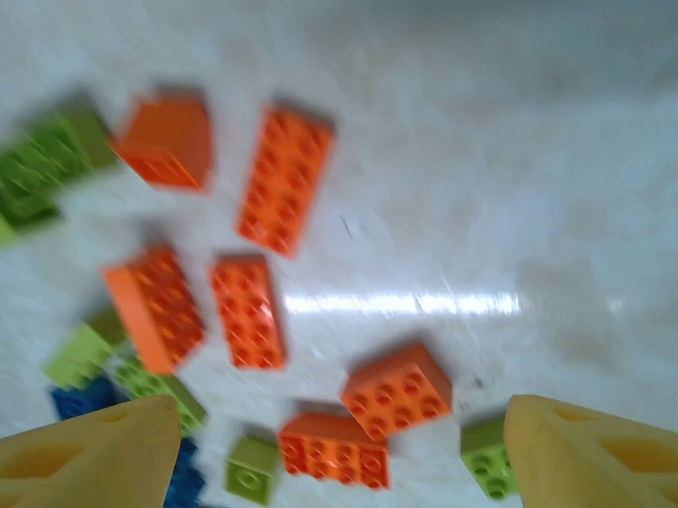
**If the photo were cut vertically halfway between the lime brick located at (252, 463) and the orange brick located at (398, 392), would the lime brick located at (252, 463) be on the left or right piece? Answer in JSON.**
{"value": "left"}

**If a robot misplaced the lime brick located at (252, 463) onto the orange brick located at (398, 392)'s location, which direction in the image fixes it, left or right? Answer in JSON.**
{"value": "left"}

